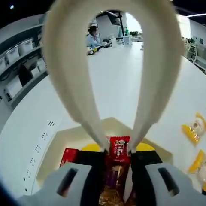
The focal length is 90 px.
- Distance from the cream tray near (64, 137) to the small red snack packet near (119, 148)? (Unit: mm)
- 105mm
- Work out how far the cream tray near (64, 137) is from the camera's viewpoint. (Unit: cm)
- 15.0cm
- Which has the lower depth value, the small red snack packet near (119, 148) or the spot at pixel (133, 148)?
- the spot at pixel (133, 148)
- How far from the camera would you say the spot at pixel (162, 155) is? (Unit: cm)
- 8.4cm
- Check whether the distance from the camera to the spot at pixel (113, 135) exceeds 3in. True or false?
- true
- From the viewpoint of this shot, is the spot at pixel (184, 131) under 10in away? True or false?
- true
